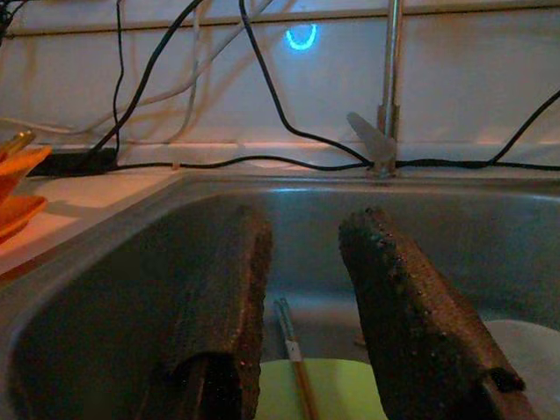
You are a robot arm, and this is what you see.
the green plate at [329, 389] distance from viewpoint:
0.343 m
the point at [539, 35] distance from viewpoint:
0.433 m
the point at [221, 193] distance from viewpoint:
0.429 m
the point at [212, 127] distance from viewpoint:
0.528 m
the point at [293, 381] distance from viewpoint:
0.352 m
the point at [465, 65] distance from viewpoint:
0.454 m
camera depth of the point at [63, 18]:
0.489 m
